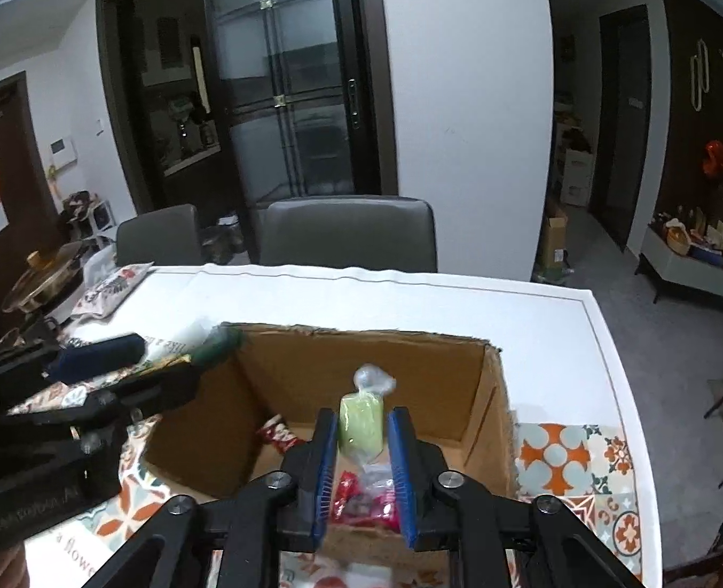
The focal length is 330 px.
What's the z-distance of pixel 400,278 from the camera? Roughly 23.0 inches from the viewpoint.
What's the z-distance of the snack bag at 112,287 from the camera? Roughly 24.3 inches from the viewpoint.
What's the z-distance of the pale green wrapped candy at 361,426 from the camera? Roughly 4.3 inches from the viewpoint.
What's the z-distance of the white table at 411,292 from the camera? Roughly 21.5 inches from the viewpoint.
